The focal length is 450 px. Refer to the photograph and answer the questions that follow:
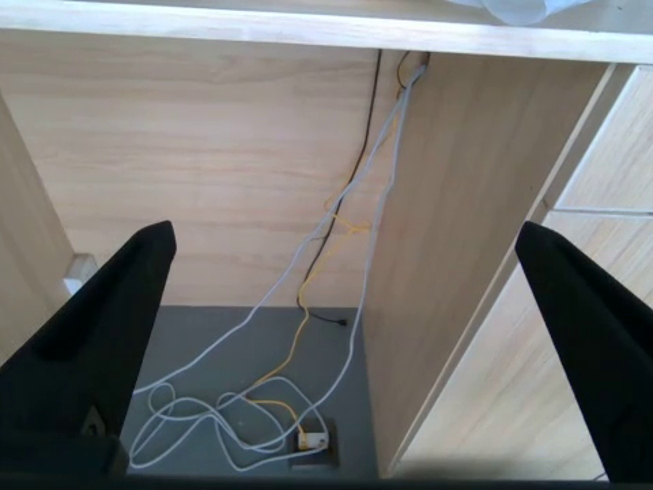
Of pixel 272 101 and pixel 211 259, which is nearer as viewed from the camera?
pixel 272 101

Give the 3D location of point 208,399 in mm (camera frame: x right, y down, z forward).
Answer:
(-284, 376, 1087)

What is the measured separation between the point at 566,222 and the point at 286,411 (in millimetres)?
853

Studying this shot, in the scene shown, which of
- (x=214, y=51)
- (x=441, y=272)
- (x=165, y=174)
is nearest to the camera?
(x=441, y=272)

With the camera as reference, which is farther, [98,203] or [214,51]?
[98,203]

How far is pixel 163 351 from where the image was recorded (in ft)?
3.78

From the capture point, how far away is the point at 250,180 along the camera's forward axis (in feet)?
3.18

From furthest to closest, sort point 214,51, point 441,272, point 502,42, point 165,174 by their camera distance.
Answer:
point 165,174 → point 214,51 → point 441,272 → point 502,42

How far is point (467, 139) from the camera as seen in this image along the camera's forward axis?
0.58 meters

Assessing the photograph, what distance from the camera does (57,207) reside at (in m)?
1.00

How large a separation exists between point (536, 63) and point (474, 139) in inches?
5.40

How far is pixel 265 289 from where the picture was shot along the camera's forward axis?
1.22m

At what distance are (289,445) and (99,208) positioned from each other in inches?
27.09

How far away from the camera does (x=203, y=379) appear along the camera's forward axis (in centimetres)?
111.8

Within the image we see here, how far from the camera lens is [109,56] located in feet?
2.56

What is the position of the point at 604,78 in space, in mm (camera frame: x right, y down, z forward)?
(194, -116, 322)

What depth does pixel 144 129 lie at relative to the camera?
0.88m

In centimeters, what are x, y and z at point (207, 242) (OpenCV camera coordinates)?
(-28.7, -0.3, 109.4)

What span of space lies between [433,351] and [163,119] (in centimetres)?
64.3

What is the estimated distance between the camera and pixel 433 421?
2.329 ft

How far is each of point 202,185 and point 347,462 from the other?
69.7 cm

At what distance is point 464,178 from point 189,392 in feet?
2.79

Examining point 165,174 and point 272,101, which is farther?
point 165,174
